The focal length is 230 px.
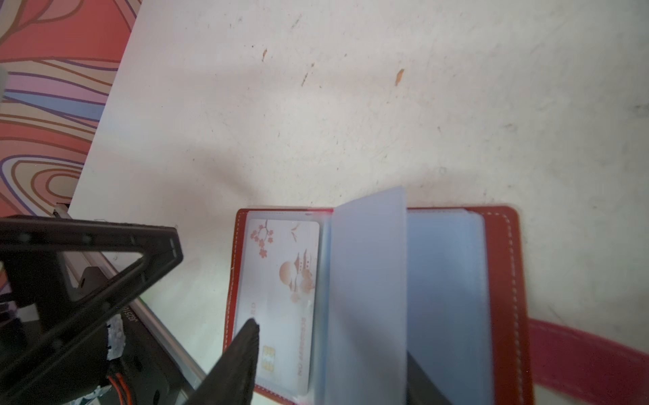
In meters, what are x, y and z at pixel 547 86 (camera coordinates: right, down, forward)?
(0.103, -0.047, 0.099)

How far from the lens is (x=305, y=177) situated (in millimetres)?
152

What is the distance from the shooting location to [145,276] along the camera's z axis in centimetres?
10.0

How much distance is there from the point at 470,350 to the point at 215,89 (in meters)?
0.26

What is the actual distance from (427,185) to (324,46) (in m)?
0.12

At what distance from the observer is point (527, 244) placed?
9.2 cm

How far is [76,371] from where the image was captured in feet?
0.58

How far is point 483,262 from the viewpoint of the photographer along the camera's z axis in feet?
0.31

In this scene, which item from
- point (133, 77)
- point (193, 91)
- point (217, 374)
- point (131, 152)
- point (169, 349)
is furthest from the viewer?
point (133, 77)

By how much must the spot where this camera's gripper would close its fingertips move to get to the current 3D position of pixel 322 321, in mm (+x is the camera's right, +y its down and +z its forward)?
(7, 9, 26)

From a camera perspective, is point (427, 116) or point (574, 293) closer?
point (574, 293)

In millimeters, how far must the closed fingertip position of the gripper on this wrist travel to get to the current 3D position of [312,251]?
42

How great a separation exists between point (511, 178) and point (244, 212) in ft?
0.50

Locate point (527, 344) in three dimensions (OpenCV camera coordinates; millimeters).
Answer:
(79, 49, 83)

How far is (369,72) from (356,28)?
36mm

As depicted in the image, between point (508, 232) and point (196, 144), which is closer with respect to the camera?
point (508, 232)

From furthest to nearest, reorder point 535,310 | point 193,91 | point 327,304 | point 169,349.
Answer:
point 193,91
point 169,349
point 327,304
point 535,310

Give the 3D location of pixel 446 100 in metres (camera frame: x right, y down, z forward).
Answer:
(0.070, -0.049, 0.118)

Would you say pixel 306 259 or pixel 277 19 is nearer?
pixel 306 259

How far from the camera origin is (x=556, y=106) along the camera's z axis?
0.315 ft

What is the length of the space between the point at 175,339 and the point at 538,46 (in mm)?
287

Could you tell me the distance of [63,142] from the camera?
0.37 meters

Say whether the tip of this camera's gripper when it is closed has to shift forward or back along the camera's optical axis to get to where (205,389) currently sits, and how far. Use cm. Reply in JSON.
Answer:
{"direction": "back", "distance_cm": 3.4}

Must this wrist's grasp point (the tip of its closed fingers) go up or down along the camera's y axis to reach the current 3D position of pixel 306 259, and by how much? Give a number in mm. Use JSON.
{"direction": "up", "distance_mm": 20}

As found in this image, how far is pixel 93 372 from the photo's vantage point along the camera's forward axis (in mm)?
186

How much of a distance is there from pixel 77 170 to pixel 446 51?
0.55 m

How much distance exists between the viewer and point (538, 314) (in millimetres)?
87
